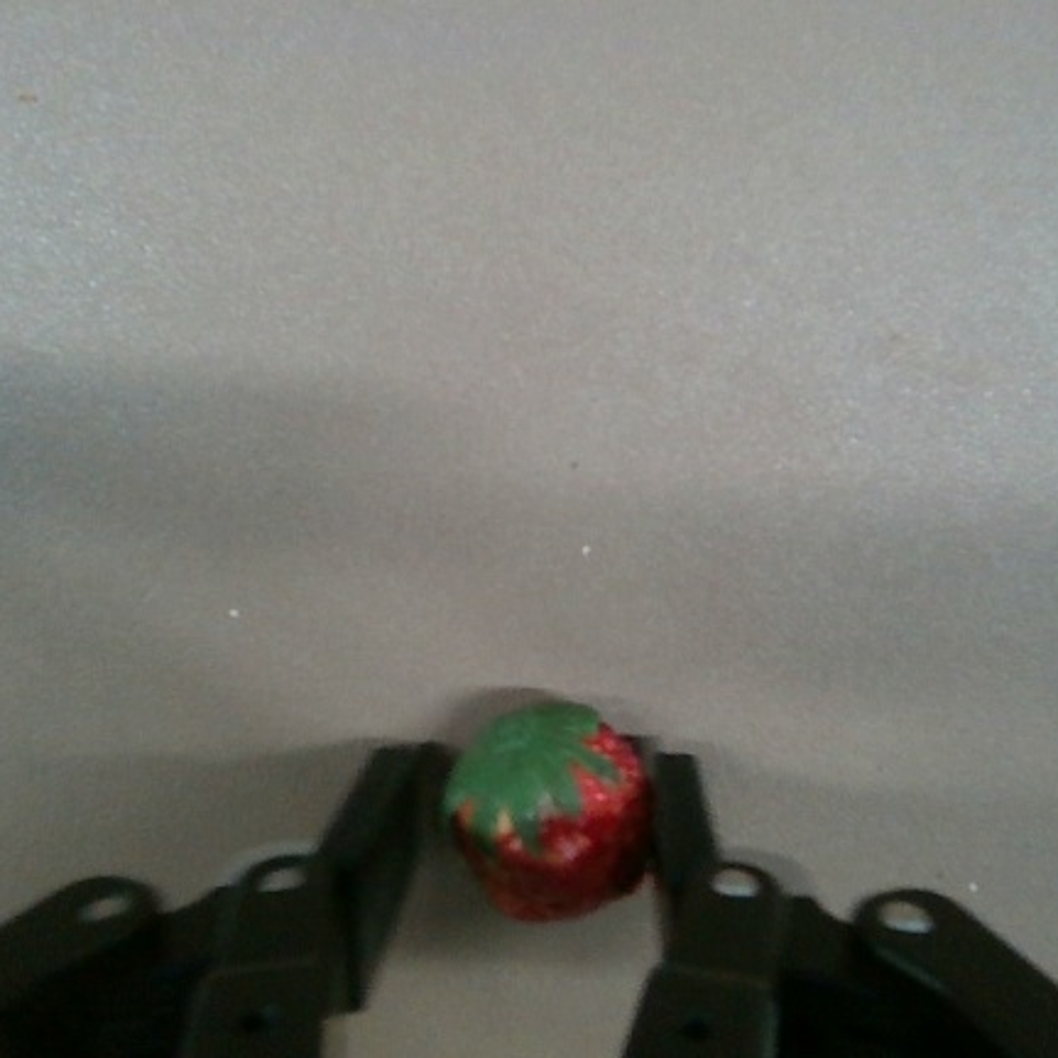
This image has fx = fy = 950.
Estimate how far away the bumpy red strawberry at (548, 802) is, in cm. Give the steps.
True span ~ 3.0 cm
Edges: (508, 716), (597, 905)
Apparent span = sqrt((597 - 508)**2 + (905 - 716)**2) = 209 px
Depth = focal length * true span / apparent span = 950 * 3.0 / 209 = 13.6 cm
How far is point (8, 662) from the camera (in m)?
0.148
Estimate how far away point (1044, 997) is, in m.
0.095
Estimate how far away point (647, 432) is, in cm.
15.6
